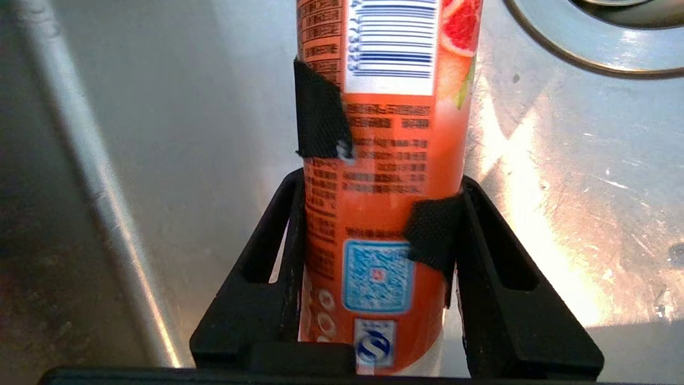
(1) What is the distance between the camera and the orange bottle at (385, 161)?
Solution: 86 mm
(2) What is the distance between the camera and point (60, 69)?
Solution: 149 mm
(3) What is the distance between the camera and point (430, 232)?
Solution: 93 mm
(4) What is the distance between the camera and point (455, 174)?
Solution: 94 mm
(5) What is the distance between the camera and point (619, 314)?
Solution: 151 mm
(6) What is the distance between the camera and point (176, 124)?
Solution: 150 mm
